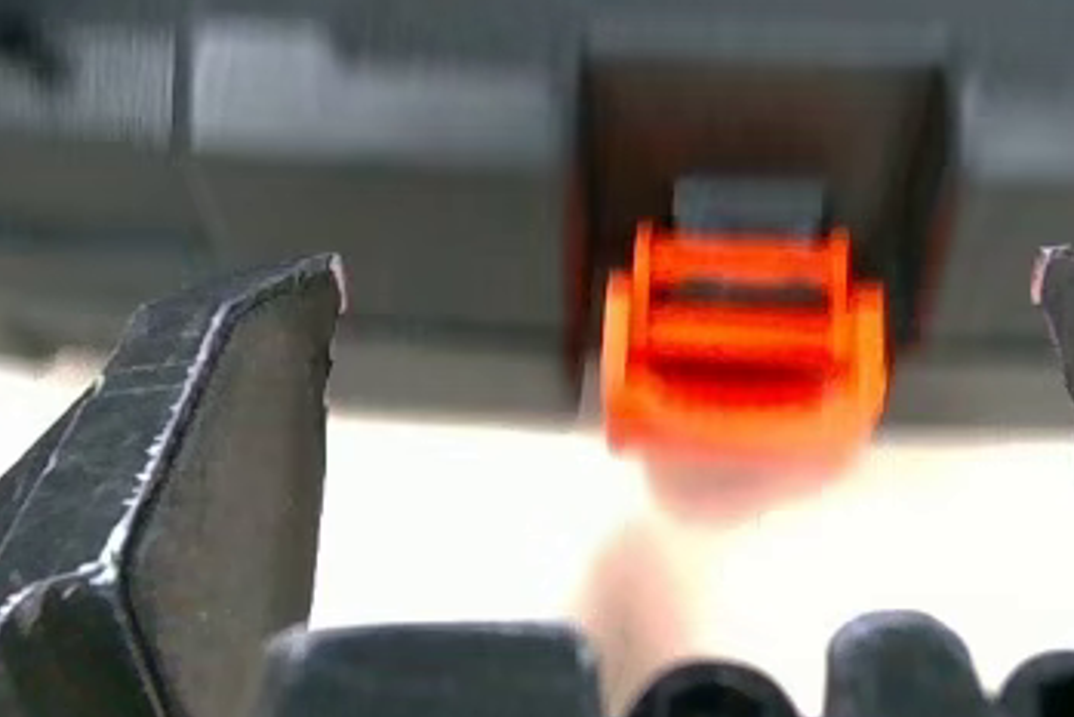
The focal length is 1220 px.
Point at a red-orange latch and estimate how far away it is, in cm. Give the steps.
Position in the image: (743, 343)
Endpoints: (603, 339), (883, 348)
Span in pixels = sqrt((883 - 603)^2 + (348 - 339)^2) = 280 px
Actual span ≈ 3.2 cm
Distance from the camera = focal length * actual span / span in pixels = 1220 * 3.2 / 280 = 13.9 cm
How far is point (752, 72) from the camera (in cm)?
12.9
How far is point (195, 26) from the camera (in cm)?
12.9
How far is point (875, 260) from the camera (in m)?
0.147
